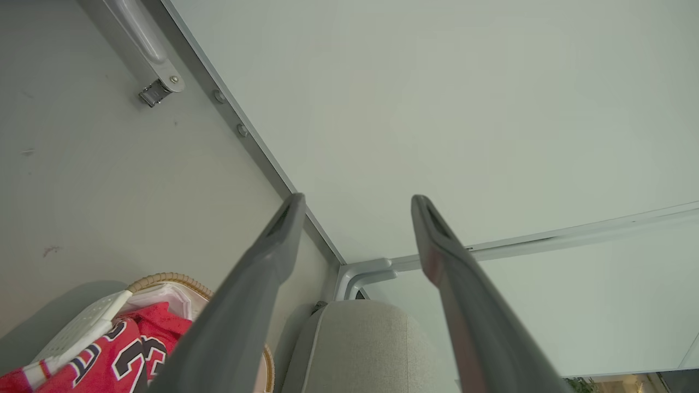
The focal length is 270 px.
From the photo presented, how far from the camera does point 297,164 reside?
0.711 metres

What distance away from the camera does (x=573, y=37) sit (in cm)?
45.0

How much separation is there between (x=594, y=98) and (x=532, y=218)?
1.067 ft

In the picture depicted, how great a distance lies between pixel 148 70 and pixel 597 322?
1552mm

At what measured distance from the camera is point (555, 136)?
1.843 feet

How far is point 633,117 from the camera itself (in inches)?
20.04

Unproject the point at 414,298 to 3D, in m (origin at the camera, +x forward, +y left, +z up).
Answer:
(1.002, -0.239, -0.422)

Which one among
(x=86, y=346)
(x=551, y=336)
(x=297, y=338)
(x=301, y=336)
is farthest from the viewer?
(x=551, y=336)

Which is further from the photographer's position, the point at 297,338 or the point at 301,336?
the point at 297,338

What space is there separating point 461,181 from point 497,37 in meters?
0.323

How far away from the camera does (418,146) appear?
0.627m

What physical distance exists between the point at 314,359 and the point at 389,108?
0.579 meters

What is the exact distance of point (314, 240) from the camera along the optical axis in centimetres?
93.6

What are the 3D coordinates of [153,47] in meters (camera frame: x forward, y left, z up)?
(0.458, 0.351, 0.249)

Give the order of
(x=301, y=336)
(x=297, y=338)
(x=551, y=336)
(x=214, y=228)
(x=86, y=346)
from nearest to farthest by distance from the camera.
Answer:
1. (x=86, y=346)
2. (x=214, y=228)
3. (x=301, y=336)
4. (x=297, y=338)
5. (x=551, y=336)

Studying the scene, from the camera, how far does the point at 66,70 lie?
15.70 inches

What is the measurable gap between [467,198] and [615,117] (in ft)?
1.103

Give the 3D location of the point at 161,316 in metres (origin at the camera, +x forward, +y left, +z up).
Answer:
(0.325, 0.238, -0.164)

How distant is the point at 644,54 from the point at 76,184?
96.2 cm

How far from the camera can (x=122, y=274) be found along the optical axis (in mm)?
408

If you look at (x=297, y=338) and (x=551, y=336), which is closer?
(x=297, y=338)

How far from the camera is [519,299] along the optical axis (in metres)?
0.910
